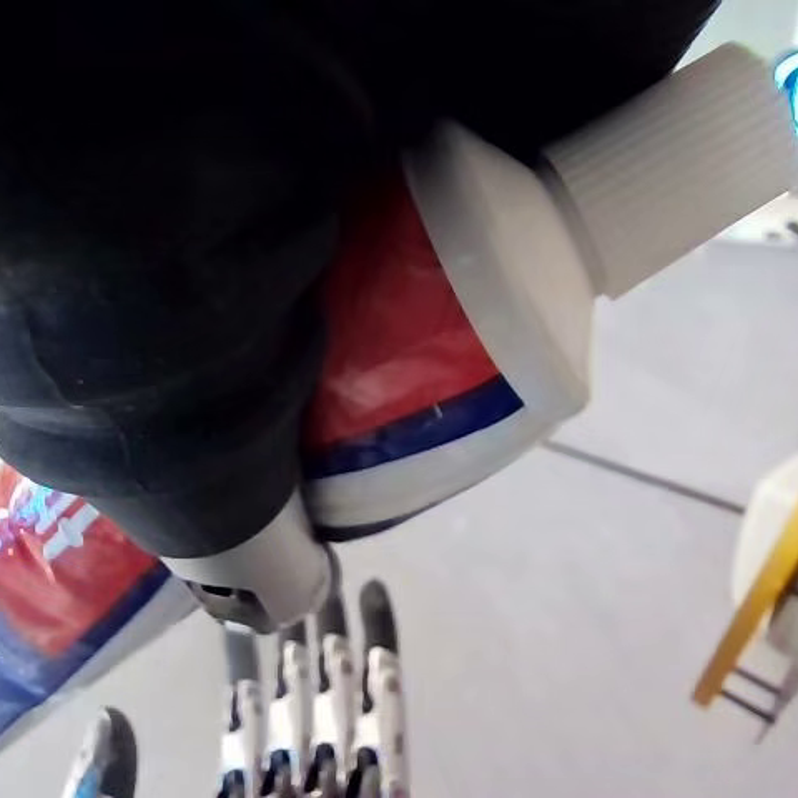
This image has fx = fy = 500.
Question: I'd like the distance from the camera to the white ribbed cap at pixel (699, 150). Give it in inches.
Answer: 2.7 inches

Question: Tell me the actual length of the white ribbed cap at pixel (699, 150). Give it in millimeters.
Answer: 35 millimeters

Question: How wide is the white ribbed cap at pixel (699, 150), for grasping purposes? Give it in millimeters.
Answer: 22 millimeters

